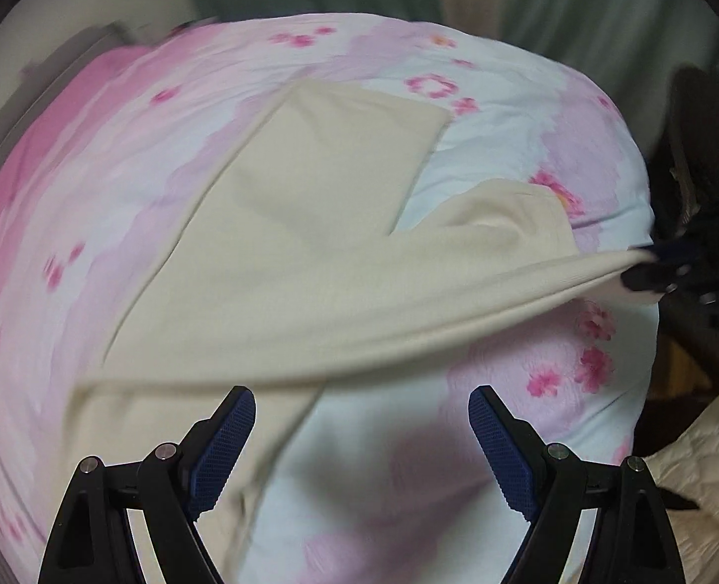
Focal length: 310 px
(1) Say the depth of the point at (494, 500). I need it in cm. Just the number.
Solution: 18.8
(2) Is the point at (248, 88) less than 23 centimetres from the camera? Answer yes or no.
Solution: no
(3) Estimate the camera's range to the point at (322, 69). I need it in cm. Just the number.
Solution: 38.6
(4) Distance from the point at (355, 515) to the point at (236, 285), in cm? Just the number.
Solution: 22.3
